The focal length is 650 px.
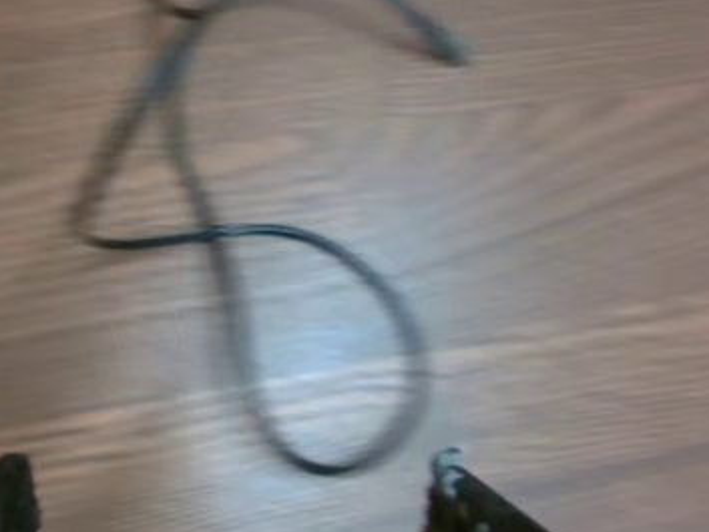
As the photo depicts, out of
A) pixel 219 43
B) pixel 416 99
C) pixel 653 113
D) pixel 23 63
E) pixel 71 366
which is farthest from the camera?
pixel 653 113

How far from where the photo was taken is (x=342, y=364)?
324 mm

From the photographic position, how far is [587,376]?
0.358m

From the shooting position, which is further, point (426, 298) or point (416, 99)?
point (416, 99)

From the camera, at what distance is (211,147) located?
0.331m

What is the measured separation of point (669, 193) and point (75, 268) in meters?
0.325

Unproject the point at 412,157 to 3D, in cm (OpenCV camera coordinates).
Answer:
(2.9, -5.8, 36.0)

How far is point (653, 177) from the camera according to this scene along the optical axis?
0.397 meters

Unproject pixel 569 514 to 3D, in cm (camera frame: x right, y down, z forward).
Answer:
(10.2, 12.1, 33.9)

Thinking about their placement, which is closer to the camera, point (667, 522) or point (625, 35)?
point (667, 522)

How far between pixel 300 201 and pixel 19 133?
147 millimetres

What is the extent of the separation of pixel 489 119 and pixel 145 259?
0.204m

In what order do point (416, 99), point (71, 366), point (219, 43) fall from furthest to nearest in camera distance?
point (416, 99)
point (219, 43)
point (71, 366)

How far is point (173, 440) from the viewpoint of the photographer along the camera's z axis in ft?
0.966

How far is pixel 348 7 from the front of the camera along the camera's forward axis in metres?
0.372

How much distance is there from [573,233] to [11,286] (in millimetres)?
293

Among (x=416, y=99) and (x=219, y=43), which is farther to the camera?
(x=416, y=99)

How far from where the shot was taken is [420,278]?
13.61 inches

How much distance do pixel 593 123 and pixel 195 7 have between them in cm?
23.2

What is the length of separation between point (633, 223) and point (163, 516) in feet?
0.954

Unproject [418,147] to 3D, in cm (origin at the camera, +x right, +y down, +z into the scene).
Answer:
(3.3, -6.4, 36.3)

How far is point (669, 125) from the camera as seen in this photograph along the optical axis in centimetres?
40.9

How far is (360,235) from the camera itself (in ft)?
1.122
